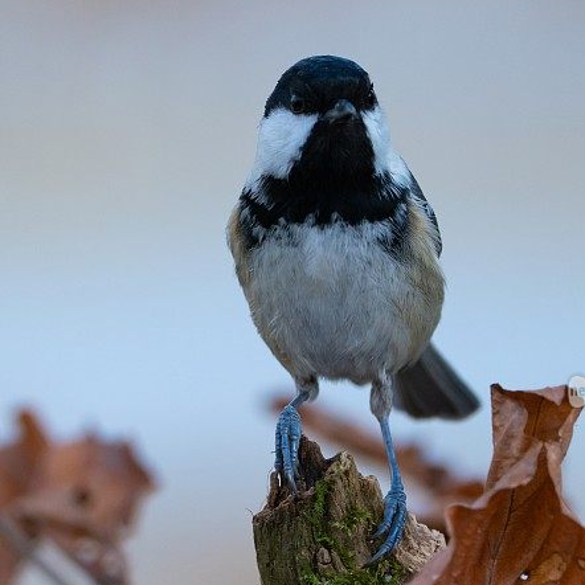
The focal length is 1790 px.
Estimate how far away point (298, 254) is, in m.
0.33
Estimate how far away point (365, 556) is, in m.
0.27
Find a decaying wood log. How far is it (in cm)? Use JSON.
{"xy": [324, 567], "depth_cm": 27.2}
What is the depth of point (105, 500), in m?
0.35
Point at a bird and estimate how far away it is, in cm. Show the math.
Position in the image: (343, 265)
Edges: (303, 58), (395, 547)
Size in the image = √((395 - 303)² + (547 - 58)²) = 498 px
True size ≈ 9.3 cm
Distance = focal length · true size / size in the image = 1790 · 9.3 / 498 = 33.4 cm
